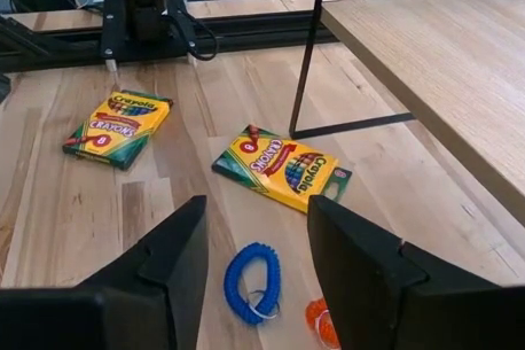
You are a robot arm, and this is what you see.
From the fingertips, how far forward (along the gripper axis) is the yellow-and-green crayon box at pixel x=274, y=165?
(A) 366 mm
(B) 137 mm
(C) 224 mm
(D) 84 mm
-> (C)
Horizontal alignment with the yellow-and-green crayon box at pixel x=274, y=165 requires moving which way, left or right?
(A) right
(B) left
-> (A)
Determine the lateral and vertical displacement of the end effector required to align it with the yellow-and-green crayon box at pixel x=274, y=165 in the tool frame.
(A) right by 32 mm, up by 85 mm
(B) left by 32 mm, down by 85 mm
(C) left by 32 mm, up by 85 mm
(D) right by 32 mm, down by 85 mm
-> (D)
